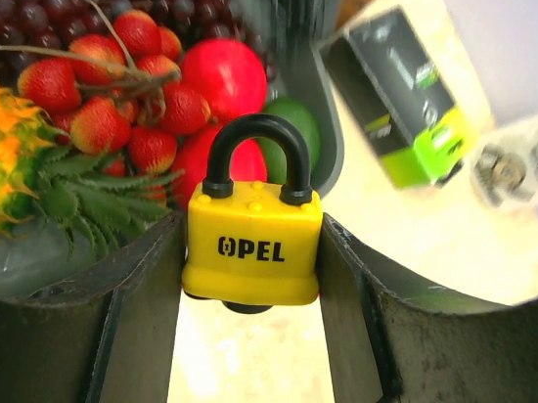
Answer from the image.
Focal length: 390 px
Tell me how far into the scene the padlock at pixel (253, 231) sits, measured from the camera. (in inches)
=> around 4.8in
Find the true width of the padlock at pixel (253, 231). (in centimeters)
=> around 4.3cm
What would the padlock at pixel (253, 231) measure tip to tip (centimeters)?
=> around 6.4cm
